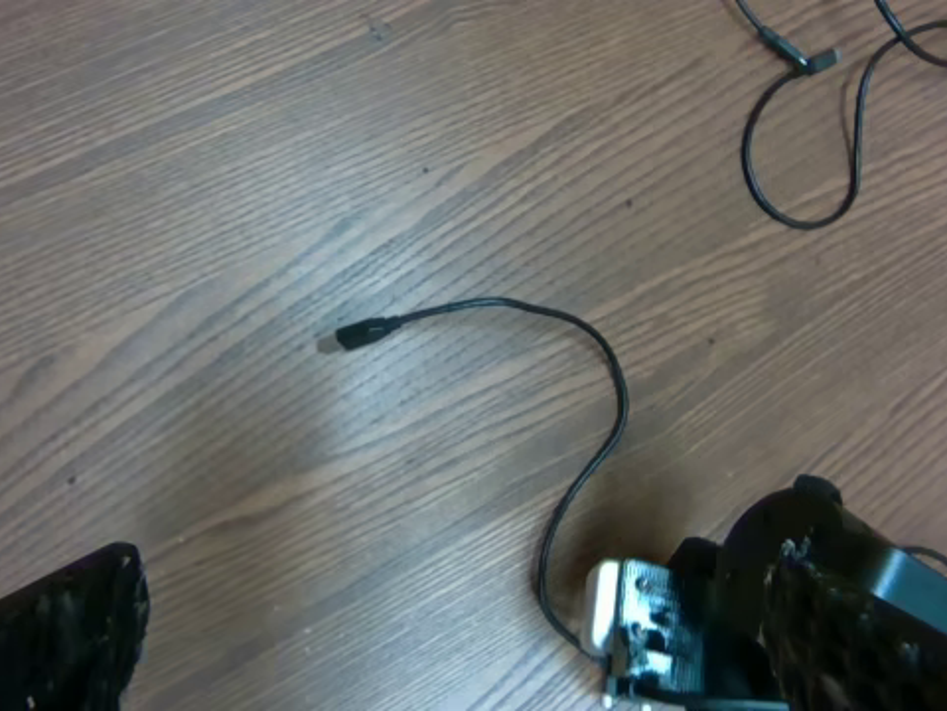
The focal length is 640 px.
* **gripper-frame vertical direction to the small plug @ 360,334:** Down
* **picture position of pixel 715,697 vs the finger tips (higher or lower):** Lower
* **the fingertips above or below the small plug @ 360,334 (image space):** Below
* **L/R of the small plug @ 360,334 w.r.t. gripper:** Left
